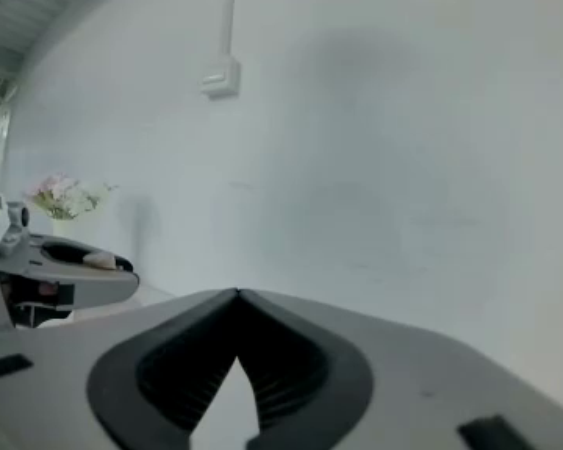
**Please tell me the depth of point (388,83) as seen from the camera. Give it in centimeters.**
40.1

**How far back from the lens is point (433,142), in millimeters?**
394

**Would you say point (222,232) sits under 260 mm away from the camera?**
No.

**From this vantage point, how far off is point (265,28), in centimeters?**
45.8

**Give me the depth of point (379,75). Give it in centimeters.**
40.4

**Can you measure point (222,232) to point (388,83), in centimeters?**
48.1

